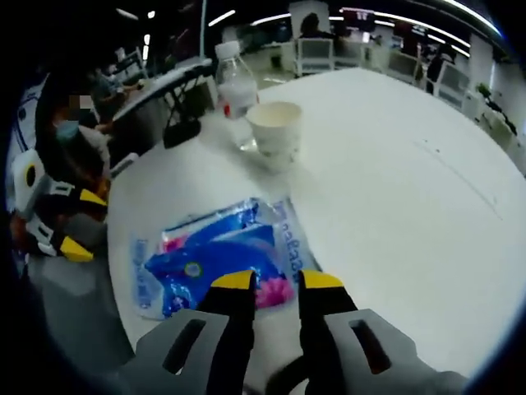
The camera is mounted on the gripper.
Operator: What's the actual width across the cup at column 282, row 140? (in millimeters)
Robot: 53 millimeters
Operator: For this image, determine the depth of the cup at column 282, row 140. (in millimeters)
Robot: 187 millimeters
